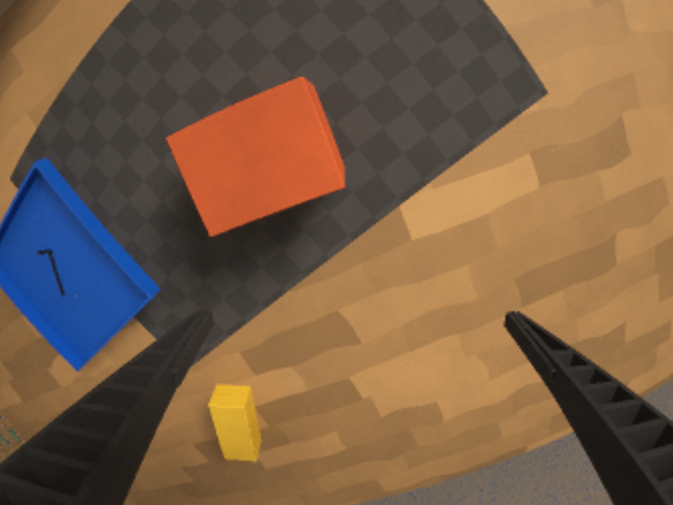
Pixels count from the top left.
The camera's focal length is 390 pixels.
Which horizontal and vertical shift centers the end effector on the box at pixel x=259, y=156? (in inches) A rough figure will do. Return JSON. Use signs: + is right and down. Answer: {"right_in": -2, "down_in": -2}
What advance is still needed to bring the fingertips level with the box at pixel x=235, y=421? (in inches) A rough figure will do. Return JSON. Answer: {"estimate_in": 7}
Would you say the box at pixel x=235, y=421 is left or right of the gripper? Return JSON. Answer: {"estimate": "left"}
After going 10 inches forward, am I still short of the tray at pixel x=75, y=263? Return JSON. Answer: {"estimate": false}
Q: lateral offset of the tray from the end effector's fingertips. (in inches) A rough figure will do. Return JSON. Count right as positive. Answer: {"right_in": -11}
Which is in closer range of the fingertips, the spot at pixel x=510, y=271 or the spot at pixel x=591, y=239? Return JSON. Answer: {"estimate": "spot at pixel x=510, y=271"}
